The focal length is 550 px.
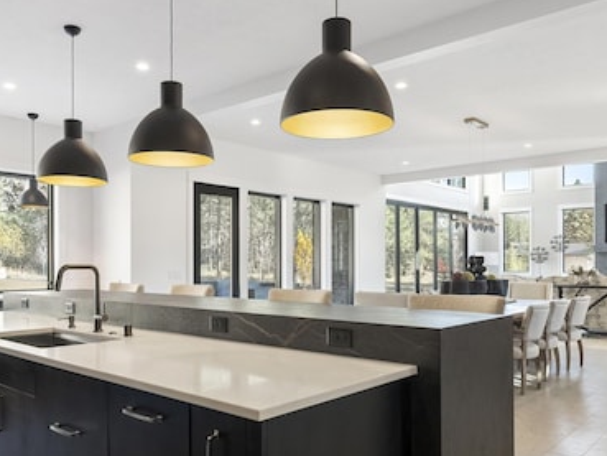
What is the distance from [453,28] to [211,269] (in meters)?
4.58

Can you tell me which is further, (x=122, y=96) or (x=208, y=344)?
(x=122, y=96)

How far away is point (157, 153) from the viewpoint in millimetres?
3275

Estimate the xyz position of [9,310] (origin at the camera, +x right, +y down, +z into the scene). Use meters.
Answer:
(-2.34, 0.66, 4.27)

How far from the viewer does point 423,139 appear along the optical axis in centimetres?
772

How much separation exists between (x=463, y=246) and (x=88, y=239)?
944 cm

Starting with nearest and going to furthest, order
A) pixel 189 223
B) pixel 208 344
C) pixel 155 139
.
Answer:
1. pixel 208 344
2. pixel 155 139
3. pixel 189 223

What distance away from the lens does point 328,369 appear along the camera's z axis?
1.91m

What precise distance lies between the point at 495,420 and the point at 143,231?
5.15m

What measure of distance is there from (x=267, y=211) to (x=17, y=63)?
14.1 feet

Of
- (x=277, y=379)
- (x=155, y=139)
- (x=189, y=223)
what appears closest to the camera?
(x=277, y=379)

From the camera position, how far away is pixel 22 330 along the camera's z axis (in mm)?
2985

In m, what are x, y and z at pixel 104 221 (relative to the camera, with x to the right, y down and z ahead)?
(-2.48, -0.07, 6.81)

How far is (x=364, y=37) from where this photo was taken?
13.9 ft

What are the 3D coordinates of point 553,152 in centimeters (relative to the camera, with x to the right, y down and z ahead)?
(378, -113, 862)

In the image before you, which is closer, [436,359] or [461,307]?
[436,359]

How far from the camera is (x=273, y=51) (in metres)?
4.55

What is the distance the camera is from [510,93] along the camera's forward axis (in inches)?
224

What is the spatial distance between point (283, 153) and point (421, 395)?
6895 millimetres

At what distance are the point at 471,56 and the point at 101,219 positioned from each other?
4.65 meters

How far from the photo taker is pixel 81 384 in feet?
6.41

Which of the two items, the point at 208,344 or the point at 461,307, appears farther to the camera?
the point at 461,307

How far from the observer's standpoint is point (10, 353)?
232 centimetres
